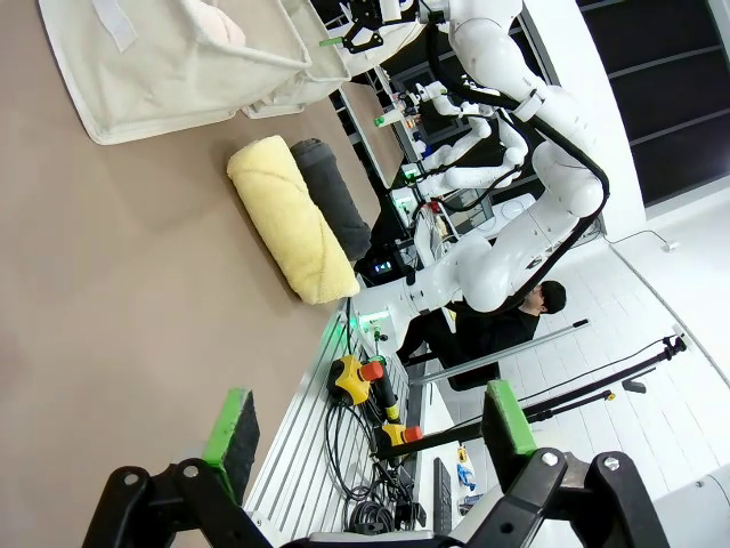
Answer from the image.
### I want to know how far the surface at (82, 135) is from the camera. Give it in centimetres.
approximately 27.1 cm

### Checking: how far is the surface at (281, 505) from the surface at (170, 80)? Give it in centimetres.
approximately 55.6 cm

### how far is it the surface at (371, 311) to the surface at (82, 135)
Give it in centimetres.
approximately 84.5 cm

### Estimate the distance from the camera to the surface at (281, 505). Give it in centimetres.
approximately 54.0 cm

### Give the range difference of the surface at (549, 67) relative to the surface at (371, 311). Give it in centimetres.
approximately 254.3 cm

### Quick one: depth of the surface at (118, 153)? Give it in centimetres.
approximately 30.6 cm

